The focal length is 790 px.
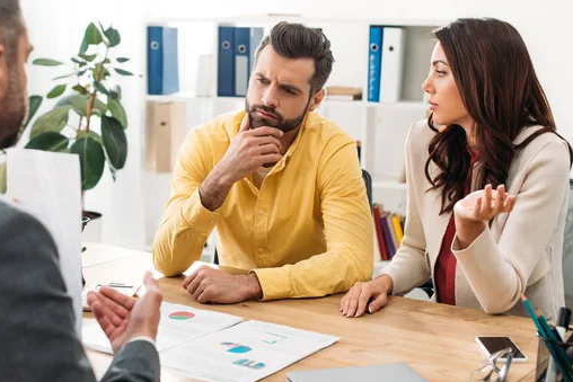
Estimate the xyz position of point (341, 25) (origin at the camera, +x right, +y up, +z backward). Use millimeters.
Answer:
(266, 807, -3849)

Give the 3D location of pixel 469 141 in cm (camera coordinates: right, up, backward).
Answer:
(47, 13, -205)

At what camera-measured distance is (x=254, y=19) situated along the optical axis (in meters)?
3.55

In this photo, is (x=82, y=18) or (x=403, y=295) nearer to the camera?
(x=403, y=295)

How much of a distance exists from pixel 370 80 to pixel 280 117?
4.98ft

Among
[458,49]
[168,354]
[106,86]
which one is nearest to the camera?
[168,354]

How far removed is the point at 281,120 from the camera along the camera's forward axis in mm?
2117

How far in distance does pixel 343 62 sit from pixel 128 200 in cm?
133

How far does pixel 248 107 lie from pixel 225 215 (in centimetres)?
30

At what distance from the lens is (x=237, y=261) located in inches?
85.9

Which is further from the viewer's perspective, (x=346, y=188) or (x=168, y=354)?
(x=346, y=188)

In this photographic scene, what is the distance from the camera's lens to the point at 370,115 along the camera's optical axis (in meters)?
3.73

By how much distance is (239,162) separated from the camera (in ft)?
6.36

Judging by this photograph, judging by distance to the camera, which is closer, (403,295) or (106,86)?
(403,295)

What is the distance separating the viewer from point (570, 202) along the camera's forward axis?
2093 mm

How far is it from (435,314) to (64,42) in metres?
2.72

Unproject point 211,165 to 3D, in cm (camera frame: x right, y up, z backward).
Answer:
(-20, 7, -215)

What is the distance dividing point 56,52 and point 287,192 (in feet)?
6.83

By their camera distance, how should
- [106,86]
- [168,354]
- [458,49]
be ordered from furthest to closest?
1. [106,86]
2. [458,49]
3. [168,354]

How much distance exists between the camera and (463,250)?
5.51 ft

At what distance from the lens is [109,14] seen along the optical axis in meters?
3.99

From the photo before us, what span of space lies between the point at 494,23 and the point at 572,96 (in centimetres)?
177

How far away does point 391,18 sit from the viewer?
3.72m
